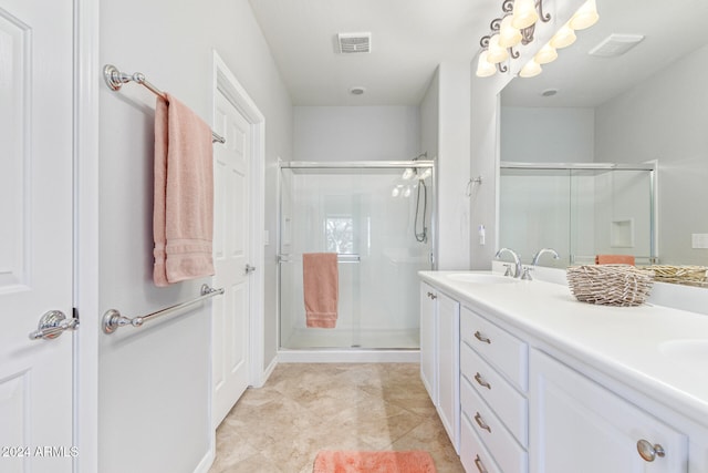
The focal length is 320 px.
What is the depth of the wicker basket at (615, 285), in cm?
109.1
